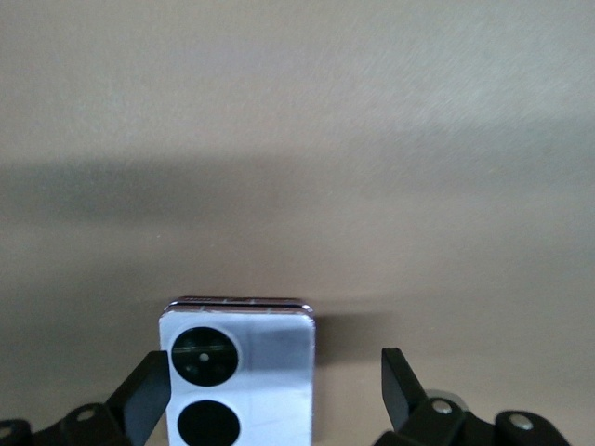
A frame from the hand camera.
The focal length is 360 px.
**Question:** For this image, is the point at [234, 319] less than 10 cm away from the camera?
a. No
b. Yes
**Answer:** a. No

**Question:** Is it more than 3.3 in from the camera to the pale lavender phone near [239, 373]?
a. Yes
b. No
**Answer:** a. Yes

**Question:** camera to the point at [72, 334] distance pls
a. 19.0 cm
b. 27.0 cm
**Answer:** a. 19.0 cm

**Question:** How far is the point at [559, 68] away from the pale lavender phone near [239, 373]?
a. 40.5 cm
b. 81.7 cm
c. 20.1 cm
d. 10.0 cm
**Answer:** c. 20.1 cm

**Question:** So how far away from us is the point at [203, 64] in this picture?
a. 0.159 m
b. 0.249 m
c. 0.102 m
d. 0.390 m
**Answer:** a. 0.159 m

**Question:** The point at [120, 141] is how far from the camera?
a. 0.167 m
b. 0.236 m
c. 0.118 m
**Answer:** a. 0.167 m

